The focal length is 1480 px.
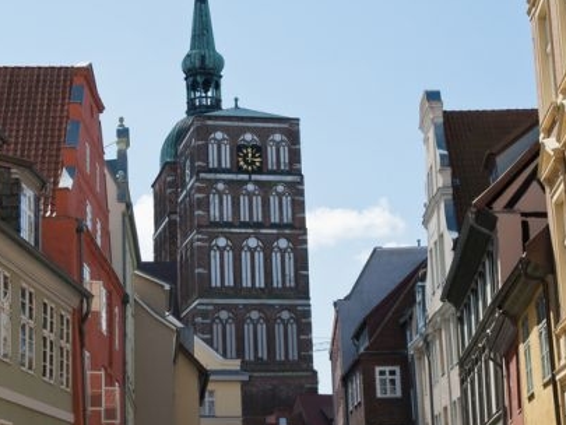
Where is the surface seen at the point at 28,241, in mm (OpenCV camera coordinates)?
(-4946, 559, 28735)

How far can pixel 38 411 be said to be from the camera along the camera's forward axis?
28.7 meters

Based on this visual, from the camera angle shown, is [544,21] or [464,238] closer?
[544,21]

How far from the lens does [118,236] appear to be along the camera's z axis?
4488 centimetres

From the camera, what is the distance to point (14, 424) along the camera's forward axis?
2658cm

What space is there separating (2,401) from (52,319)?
4973 millimetres

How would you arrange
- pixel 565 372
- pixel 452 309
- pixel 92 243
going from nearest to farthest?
1. pixel 565 372
2. pixel 92 243
3. pixel 452 309

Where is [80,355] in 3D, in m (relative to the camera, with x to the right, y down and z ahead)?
(-4.55, 3.22, 33.30)

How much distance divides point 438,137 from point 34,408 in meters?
17.8

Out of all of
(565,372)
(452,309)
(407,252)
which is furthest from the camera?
(407,252)

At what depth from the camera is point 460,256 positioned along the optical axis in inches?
1371

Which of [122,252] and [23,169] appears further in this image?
[122,252]

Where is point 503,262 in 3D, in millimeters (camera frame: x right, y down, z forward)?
(4213, 944, 28563)

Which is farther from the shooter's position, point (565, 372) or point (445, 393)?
point (445, 393)

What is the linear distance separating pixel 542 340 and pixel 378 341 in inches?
1425

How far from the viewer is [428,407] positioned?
5204 cm

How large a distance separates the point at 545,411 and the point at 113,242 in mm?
21318

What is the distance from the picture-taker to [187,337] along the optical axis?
234ft

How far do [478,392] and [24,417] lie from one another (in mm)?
14132

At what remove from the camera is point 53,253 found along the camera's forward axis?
1283 inches

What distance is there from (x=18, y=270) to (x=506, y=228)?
9143 millimetres

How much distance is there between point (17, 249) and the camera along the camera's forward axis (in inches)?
1037

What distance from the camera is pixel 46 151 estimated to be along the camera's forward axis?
35.2 m
